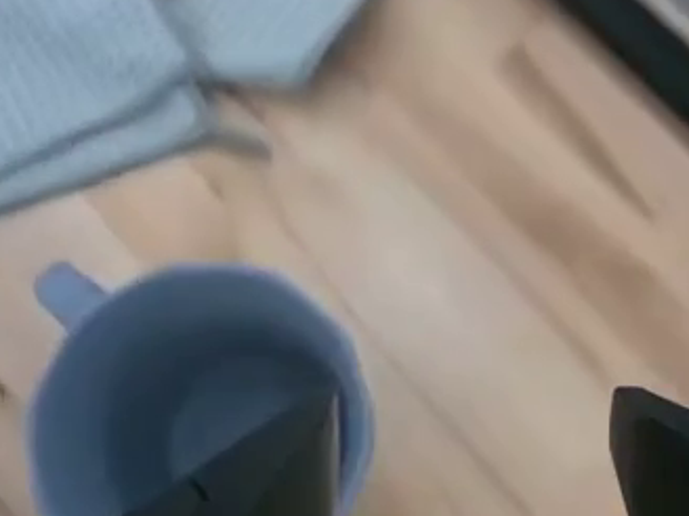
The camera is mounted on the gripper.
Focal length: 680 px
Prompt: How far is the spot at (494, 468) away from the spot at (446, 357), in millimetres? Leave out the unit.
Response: 49

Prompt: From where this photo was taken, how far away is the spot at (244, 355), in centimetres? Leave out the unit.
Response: 26.4

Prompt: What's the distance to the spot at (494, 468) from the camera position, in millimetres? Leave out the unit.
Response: 264

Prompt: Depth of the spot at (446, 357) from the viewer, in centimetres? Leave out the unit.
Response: 27.9

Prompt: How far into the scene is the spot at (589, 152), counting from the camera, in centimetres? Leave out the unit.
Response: 30.4

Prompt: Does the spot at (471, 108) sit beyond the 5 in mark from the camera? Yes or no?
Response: yes

